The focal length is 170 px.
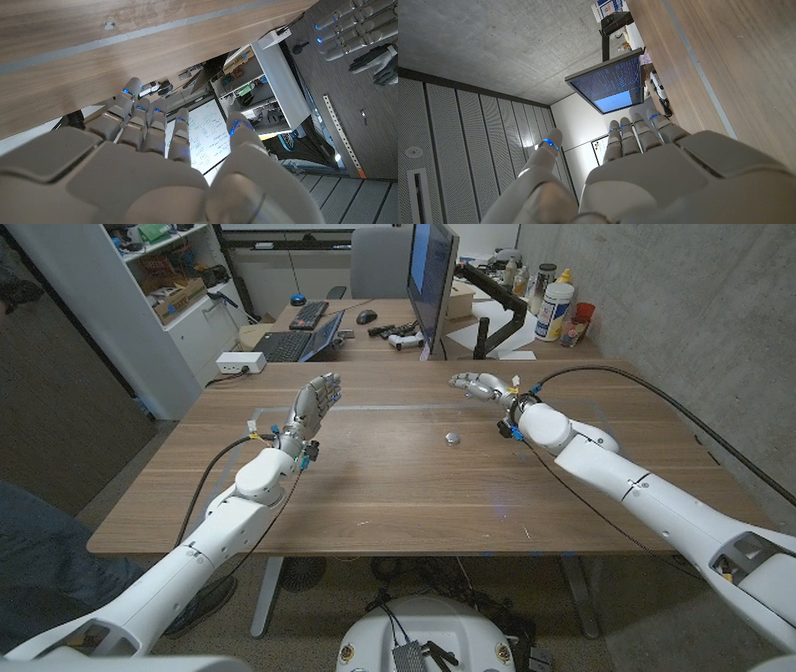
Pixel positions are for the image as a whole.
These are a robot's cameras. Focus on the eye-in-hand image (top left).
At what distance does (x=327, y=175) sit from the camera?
197.4 cm

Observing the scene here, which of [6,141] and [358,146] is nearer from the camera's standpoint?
[6,141]

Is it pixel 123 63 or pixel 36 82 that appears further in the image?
pixel 123 63

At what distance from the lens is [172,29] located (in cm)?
30.4

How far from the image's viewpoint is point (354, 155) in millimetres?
1640

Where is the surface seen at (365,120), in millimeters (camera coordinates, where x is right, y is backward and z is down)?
(1377, -1492, 70)

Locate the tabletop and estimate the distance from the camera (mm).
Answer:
[63, 19], 169 mm

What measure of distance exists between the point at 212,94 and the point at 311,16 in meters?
1.185

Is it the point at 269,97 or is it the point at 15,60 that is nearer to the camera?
the point at 15,60

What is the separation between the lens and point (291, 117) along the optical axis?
5.614 ft

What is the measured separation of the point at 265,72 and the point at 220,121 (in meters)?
0.803

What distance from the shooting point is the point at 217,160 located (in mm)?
2100

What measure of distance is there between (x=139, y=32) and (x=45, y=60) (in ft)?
0.432

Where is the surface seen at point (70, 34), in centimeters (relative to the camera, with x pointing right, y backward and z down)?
(-15.7, -19.2, -8.7)

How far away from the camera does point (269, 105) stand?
1.964m

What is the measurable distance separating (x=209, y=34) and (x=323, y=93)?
1.667 metres

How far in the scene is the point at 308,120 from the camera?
1.883m

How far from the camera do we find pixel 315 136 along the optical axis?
1.872 m
